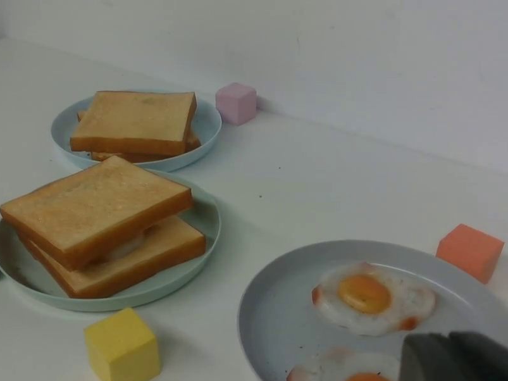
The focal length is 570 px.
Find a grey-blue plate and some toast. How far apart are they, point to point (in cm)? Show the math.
Grey-blue plate: at (23, 269), depth ≈ 47.3 cm
Toast: at (79, 216), depth ≈ 45.2 cm
Offset in the image plane ≈ 6.7 cm
Depth offset = 47.3 - 45.2 = 2.1 cm
Total distance = sqrt(offset in the image plane^2 + depth offset^2) = sqrt(6.7^2 + 2.1^2) = 7.0 cm
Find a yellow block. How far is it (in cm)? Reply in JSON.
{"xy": [121, 339], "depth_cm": 36.7}
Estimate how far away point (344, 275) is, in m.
0.45
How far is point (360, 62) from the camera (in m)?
0.61
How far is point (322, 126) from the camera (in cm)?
68.1
